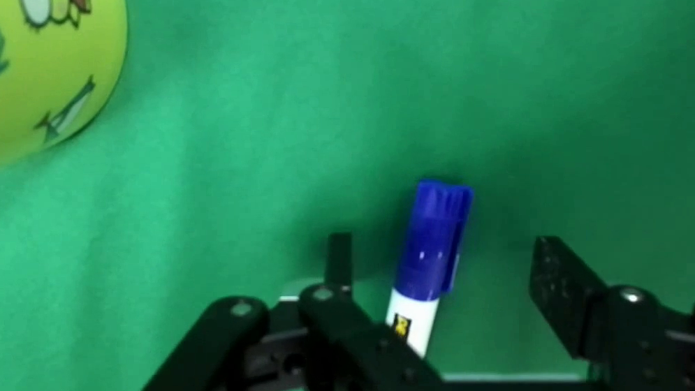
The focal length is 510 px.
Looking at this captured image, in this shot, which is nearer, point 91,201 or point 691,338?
point 691,338

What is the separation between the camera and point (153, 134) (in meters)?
0.158

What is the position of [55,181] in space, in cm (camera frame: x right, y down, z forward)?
(-9.1, -0.4, 16.2)

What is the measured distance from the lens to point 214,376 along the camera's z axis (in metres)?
0.093

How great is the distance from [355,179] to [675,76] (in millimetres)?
103

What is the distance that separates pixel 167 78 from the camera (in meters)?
0.154

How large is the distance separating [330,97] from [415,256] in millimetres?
55

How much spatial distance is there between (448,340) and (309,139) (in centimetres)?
8.6

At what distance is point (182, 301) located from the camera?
0.572ft

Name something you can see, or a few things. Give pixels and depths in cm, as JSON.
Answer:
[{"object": "blue marker", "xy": [423, 268], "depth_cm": 15.5}]

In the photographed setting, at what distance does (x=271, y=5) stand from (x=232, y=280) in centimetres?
8.8

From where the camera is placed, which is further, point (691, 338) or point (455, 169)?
point (455, 169)

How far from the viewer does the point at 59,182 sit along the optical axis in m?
0.162

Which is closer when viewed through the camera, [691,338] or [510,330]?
[691,338]

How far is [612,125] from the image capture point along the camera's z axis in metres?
0.161

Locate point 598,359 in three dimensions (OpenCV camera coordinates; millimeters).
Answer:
(55, 36, 111)

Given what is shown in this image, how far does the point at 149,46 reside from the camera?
15.2cm

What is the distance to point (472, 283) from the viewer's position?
175 millimetres
